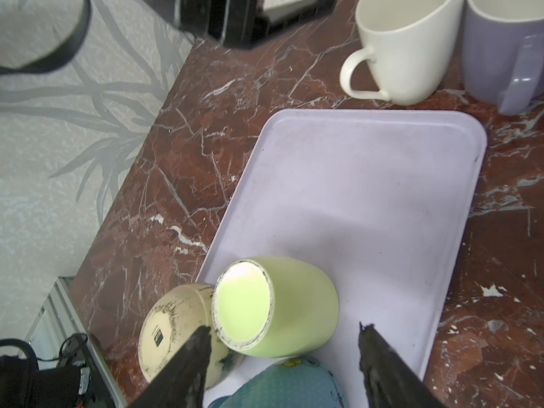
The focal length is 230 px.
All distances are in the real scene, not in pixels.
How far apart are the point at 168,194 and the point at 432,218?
439 mm

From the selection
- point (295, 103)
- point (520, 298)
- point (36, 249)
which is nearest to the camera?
point (520, 298)

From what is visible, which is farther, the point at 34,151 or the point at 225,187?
the point at 34,151

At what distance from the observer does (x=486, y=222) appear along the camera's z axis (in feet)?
0.61

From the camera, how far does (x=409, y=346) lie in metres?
0.18

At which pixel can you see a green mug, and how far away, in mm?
(282, 307), 160 mm

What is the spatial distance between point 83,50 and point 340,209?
684mm

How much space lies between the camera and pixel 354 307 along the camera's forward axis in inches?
8.63

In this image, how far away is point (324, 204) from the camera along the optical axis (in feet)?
0.90

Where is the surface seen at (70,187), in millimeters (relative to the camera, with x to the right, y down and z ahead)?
(-496, -37, 591)

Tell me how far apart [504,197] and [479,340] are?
4.37 inches

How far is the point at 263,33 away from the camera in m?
0.12

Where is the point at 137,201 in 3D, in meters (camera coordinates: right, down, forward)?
(-0.298, -0.004, 0.525)

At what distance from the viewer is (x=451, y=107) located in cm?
23.3

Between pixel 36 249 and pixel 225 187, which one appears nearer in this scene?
pixel 225 187

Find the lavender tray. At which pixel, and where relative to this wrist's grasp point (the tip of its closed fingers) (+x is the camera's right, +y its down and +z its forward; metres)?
(353,184), offset (0.091, -0.072, 0.168)

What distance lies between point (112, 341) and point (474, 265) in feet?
1.72

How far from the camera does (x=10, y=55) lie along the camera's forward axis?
0.48 m

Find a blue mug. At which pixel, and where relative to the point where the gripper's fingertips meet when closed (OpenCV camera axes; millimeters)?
(289,385), offset (10, 75, 75)

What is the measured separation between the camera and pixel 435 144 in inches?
8.91
